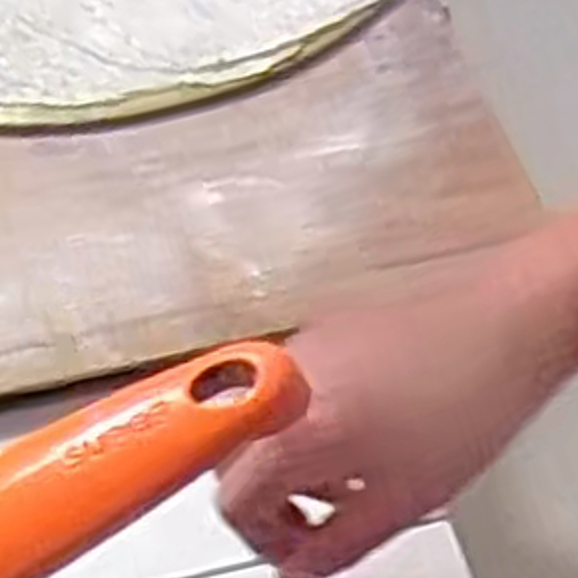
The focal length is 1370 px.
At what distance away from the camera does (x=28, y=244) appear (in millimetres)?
643

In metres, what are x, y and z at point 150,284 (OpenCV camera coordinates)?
(-0.063, -0.002, 0.621)

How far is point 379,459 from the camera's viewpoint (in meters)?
0.455

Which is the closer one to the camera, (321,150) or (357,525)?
(357,525)

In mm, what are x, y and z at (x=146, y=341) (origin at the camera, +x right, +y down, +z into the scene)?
(-64, 24, 610)

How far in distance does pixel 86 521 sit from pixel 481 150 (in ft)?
1.321

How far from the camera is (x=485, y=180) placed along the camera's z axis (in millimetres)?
663

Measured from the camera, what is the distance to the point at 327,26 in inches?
28.18

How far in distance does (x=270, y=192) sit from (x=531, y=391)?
0.231 meters

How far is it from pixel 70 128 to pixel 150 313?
125 mm

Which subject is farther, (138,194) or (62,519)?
(138,194)

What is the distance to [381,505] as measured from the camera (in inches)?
18.23

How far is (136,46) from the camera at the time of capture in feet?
2.302

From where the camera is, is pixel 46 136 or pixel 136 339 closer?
pixel 136 339

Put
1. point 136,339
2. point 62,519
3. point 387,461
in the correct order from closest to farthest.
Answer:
1. point 62,519
2. point 387,461
3. point 136,339

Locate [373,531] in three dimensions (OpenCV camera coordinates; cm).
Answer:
(2.9, 8.3, 46.9)

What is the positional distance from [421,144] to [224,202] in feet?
0.348

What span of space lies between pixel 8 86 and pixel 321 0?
0.171 m

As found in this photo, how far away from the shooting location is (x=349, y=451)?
17.91 inches

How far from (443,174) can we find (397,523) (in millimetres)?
243

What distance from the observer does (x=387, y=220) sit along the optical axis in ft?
2.113

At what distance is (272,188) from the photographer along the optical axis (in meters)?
0.658

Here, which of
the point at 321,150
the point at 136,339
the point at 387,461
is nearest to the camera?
the point at 387,461
